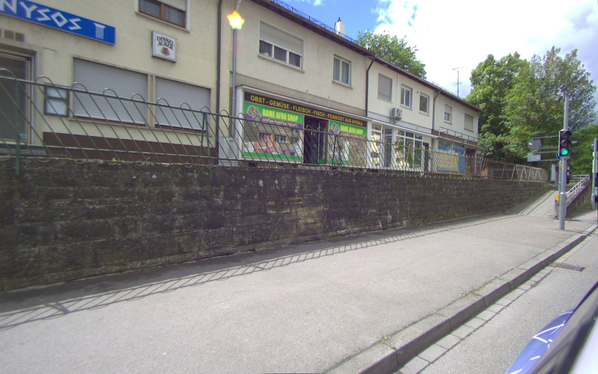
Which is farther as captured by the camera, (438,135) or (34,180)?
(438,135)

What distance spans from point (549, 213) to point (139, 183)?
1762 cm

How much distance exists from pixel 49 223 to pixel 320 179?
4699 mm

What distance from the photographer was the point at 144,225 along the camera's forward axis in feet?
14.2

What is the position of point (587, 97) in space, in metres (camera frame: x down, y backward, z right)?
(-6.42, -23.94, 22.68)

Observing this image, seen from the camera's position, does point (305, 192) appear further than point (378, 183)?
No

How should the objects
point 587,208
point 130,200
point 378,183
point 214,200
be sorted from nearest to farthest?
point 130,200
point 214,200
point 378,183
point 587,208

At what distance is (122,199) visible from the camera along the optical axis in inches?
165

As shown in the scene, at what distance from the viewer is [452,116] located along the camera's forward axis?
25114 mm

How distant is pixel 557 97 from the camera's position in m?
22.3

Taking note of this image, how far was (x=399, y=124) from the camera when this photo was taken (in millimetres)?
18353

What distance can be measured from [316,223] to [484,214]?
9.48 m

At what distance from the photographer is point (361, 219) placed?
761 centimetres

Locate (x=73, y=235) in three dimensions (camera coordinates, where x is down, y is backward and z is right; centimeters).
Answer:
(61, -377, -270)

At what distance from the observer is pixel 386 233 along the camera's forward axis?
7.70m

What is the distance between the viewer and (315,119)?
1460cm

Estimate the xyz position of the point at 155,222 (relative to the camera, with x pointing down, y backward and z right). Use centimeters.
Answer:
(53, -440, -198)

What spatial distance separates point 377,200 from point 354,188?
3.08ft

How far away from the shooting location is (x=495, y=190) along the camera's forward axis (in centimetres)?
1484

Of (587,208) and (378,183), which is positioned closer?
(378,183)

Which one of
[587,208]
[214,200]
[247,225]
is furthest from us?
[587,208]

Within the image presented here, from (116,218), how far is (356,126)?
44.1ft

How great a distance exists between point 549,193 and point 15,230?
26598 mm
